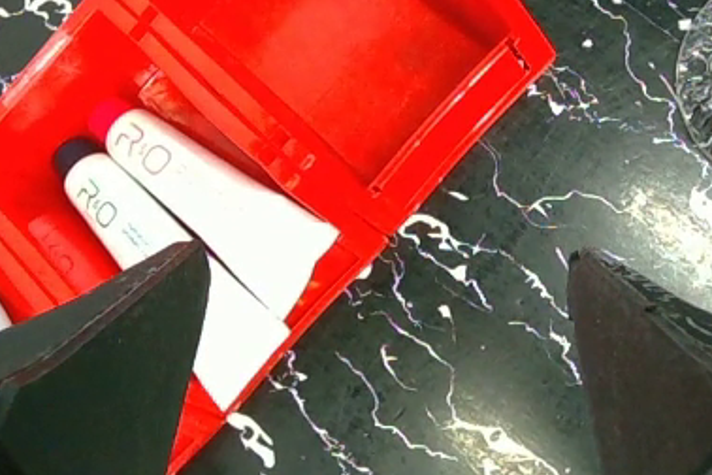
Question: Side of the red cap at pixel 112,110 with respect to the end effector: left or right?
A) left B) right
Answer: A

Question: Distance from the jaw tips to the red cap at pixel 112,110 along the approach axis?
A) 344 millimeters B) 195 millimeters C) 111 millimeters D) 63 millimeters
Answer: B

